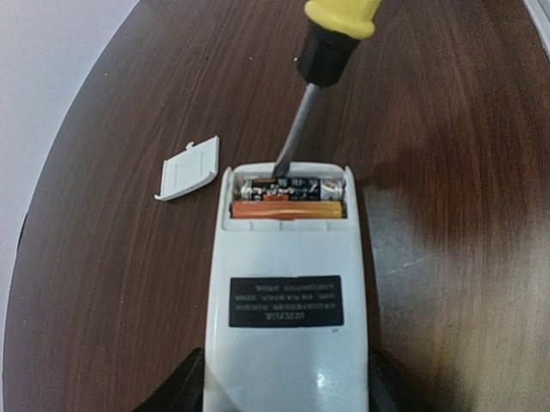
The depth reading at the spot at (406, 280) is 0.10 m.
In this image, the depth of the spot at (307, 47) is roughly 0.07 m.
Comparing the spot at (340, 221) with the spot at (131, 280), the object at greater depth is the spot at (131, 280).
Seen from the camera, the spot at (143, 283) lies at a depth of 0.17 m.
